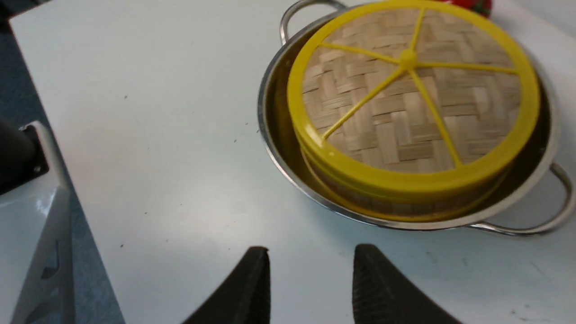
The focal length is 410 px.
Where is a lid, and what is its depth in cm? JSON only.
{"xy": [415, 97], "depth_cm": 36.7}
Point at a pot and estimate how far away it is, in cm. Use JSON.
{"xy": [527, 172], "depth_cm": 35.3}
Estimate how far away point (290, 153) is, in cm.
41.6
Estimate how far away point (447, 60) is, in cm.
38.4
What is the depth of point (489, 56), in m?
0.383
